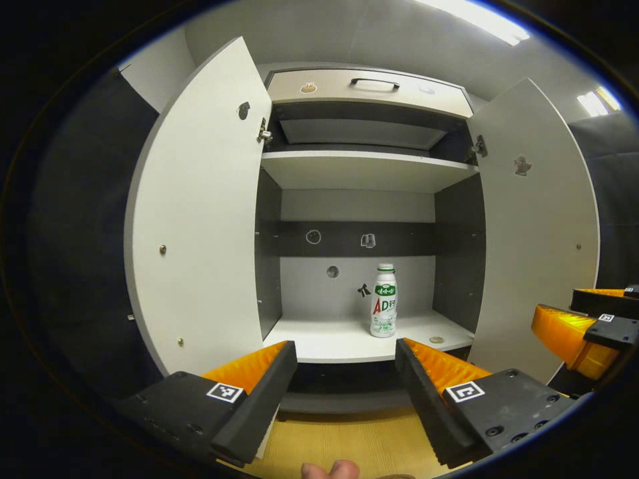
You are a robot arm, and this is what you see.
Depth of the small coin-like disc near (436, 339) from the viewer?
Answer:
39.6 cm
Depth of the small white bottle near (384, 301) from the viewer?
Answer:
45.0 cm
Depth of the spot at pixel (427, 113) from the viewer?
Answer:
37.6 cm
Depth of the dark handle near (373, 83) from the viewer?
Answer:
36.5 cm
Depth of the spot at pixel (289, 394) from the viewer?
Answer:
42.0 cm
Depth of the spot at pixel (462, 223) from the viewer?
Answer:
46.4 cm
